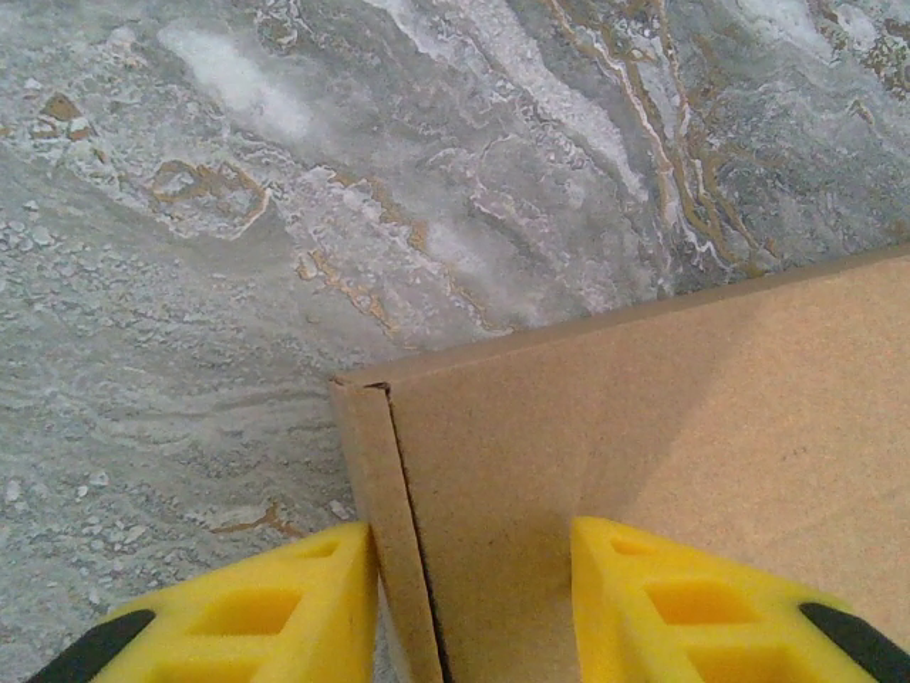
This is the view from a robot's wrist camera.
How far across, left or right, is the box located at (640, 413) from the jaws? Give it in inches. Number only. Positive means right.

1.2

remaining TCP advance to the box located at (640, 413)? Give it in inches. Number only.

0.6

